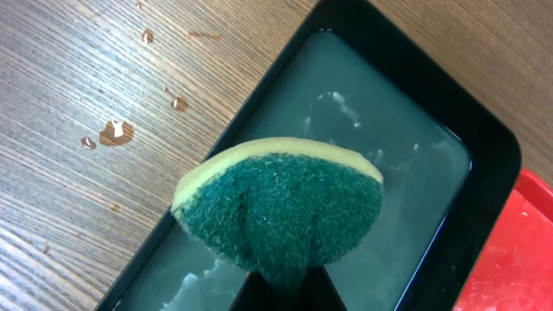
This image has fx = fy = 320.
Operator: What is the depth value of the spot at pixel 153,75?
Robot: 20.9 cm.
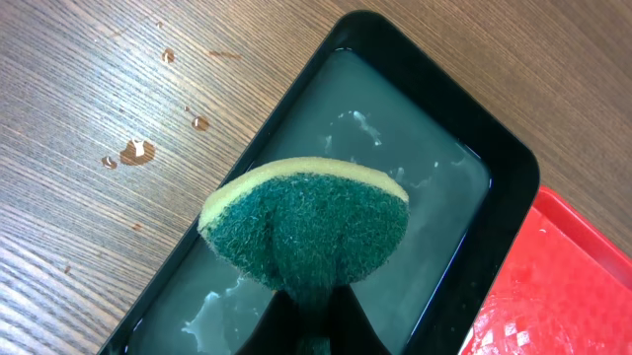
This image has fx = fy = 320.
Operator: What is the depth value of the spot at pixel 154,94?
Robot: 20.1 cm.
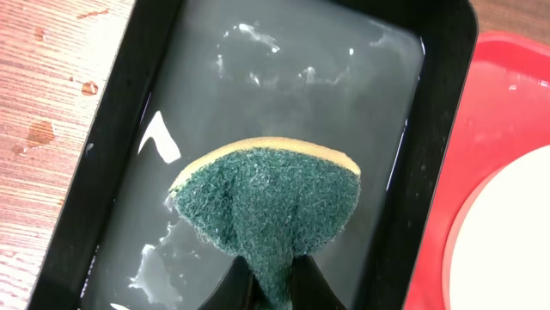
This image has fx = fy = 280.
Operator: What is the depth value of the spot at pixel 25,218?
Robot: 17.5 cm.
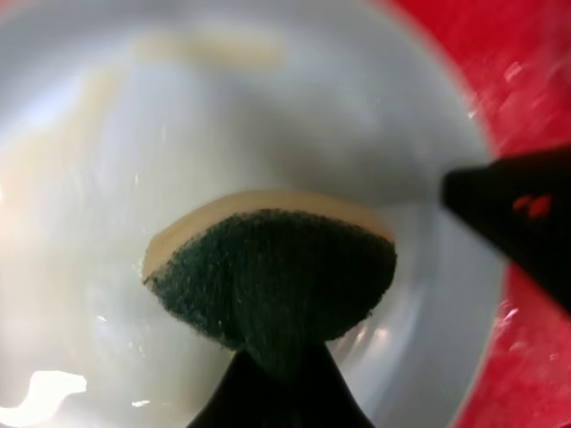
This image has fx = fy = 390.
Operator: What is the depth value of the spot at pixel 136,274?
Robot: 11.6 cm.
